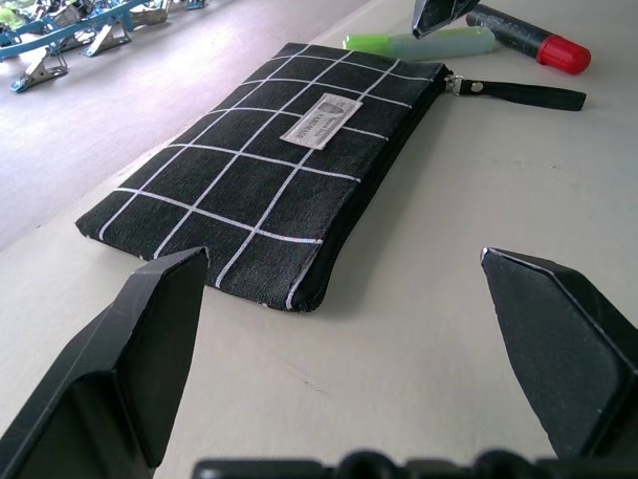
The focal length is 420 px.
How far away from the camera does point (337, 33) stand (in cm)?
38.4

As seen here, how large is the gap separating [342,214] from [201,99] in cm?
19.0

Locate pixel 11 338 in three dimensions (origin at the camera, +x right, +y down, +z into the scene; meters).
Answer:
(-0.130, 0.042, 0.169)

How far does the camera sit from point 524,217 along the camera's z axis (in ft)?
0.624

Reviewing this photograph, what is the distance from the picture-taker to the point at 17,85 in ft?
1.189

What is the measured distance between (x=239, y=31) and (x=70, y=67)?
0.167 metres

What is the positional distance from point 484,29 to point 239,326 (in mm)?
292

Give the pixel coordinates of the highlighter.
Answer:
[418, 41]

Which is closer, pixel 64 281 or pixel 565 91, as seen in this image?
pixel 64 281

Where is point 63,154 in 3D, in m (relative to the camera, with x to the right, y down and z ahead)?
(-0.173, -0.058, 0.274)

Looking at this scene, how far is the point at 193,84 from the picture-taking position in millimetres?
333

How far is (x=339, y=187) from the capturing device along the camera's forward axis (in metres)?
0.193

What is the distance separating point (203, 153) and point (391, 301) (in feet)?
0.424

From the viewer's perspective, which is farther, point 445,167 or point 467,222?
point 445,167

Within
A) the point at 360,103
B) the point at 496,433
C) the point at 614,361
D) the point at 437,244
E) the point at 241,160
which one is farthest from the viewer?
the point at 360,103

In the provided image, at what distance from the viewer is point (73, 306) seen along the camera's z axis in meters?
0.179

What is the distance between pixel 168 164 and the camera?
220 millimetres

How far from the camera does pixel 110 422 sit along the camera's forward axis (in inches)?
2.41
